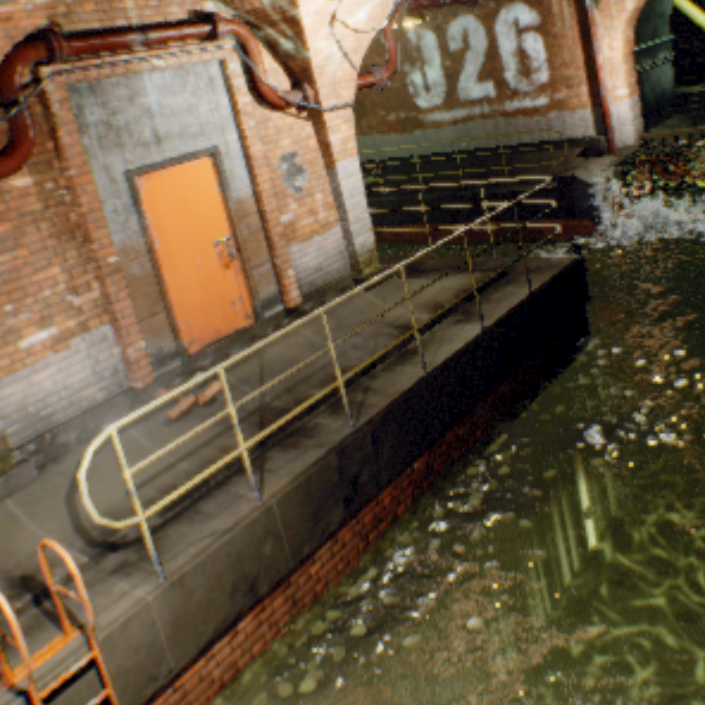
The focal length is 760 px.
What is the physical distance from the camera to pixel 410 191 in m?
19.7

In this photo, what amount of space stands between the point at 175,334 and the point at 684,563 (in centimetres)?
841

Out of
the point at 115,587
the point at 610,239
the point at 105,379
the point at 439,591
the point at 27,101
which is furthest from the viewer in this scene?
the point at 610,239

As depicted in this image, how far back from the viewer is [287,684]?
22.4 ft

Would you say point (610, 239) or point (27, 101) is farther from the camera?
point (610, 239)

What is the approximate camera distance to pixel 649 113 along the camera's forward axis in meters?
19.0

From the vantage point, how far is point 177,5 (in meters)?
8.42

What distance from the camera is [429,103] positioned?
19.9 meters

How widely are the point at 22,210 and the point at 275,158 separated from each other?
323cm

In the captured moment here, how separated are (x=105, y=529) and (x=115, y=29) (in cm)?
490

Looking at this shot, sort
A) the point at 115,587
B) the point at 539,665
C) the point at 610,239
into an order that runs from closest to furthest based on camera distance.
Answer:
the point at 115,587, the point at 539,665, the point at 610,239

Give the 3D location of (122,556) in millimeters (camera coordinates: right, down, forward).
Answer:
(-1830, 1581, 6901)

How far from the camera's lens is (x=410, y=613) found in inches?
344

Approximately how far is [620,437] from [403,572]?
886 cm

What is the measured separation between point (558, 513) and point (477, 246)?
855 centimetres

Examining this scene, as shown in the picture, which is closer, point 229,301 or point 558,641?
point 229,301

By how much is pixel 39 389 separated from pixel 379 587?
3898 millimetres

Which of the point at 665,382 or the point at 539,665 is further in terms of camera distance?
the point at 665,382

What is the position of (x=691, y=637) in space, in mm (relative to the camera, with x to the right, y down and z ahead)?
(4736, 3821, 10901)

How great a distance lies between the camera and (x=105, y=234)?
798cm

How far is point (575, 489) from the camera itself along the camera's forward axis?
37.7 ft

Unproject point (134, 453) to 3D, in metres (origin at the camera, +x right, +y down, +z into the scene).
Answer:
(-2.08, 0.90, 8.06)

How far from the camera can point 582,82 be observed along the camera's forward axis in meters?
16.8
